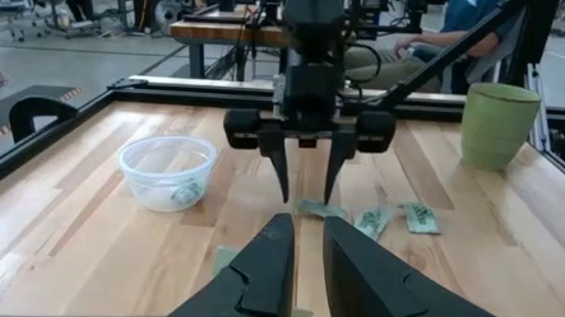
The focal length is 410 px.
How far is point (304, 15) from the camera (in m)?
0.409
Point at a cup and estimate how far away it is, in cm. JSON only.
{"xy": [503, 106], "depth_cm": 52.2}
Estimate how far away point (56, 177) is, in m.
0.498
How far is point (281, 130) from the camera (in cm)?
45.1
